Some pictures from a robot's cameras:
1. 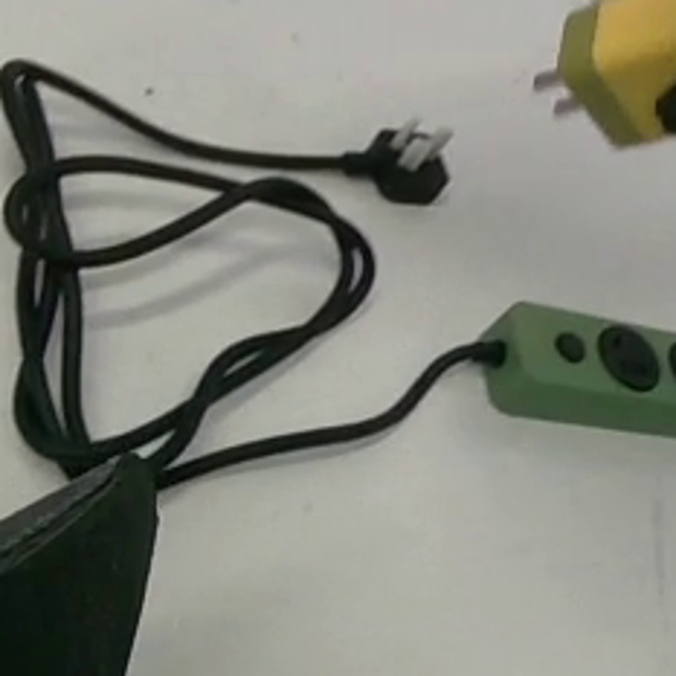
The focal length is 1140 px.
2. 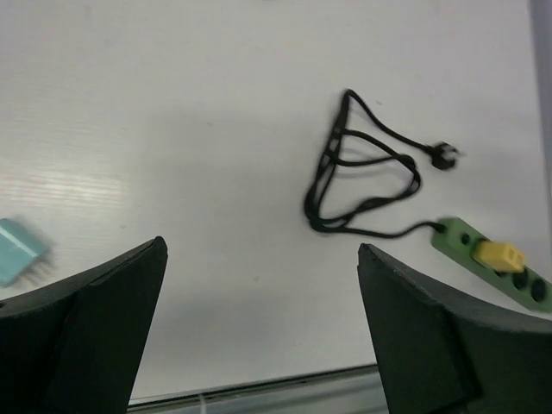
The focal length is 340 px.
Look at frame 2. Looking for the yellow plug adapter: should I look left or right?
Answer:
Right
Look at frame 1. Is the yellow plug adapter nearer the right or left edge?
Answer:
Right
